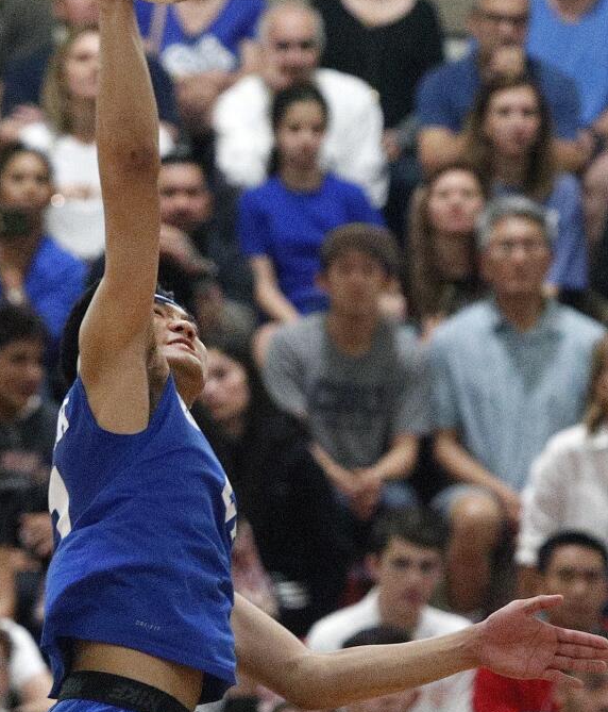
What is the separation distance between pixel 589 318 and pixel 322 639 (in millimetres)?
4013

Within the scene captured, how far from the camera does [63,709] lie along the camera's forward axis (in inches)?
280

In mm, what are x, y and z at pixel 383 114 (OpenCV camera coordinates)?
(388, -1182, 21408)

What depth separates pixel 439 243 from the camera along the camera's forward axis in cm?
1823

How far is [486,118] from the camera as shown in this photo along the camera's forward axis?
18876 mm

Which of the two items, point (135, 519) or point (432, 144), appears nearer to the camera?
point (135, 519)

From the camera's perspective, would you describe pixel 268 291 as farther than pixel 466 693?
Yes

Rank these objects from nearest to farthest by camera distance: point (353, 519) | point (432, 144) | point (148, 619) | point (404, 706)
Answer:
point (148, 619) < point (404, 706) < point (353, 519) < point (432, 144)

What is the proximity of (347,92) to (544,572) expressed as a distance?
216 inches

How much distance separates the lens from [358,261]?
17125mm

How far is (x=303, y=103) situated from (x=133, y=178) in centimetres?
1186

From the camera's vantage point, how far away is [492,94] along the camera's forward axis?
61.9 ft

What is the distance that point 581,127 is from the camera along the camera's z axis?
20779 mm

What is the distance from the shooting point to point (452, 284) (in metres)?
18.4

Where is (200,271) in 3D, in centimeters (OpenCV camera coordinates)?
(-41, -33, 1737)

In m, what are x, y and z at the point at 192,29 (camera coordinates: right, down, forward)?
(-0.54, -1.58, 21.14)

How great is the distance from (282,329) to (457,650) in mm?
9915

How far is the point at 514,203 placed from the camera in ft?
57.7

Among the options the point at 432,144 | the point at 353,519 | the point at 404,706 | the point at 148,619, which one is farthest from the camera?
the point at 432,144

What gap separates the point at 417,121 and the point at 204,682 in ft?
44.5

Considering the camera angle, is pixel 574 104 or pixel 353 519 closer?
pixel 353 519

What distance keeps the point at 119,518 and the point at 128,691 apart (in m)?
0.28

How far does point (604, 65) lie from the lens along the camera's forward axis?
838 inches
